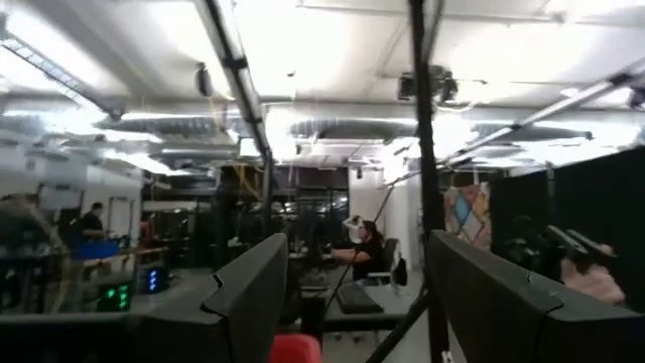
<question>Distance of point (80, 163) from camera < 8.8 metres? Reply YES or NO.</question>
<answer>YES.</answer>
<question>Distance of point (186, 31) from camera < 4 metres? Reply YES or NO.</question>
<answer>YES.</answer>
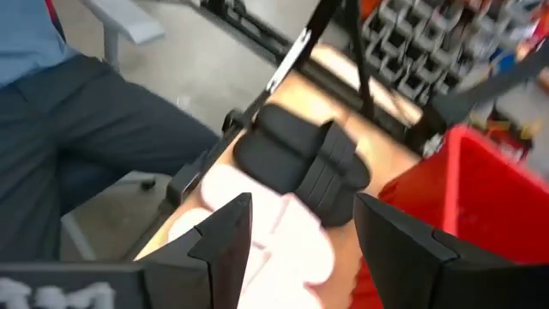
<question>Distance of point (429, 17) from camera < 3.2 metres? Reply YES or NO.</question>
<answer>YES.</answer>
<question>Distance of point (487, 176) from camera < 0.3 metres? Reply YES or NO.</question>
<answer>NO.</answer>
